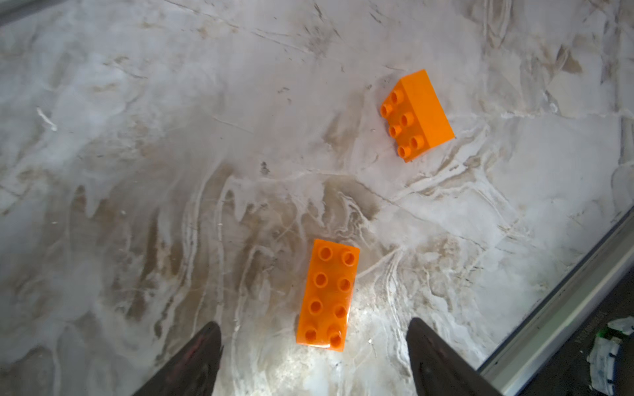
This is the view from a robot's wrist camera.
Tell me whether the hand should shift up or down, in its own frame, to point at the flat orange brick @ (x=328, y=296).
down
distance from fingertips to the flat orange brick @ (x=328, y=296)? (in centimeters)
approximately 5.1 cm
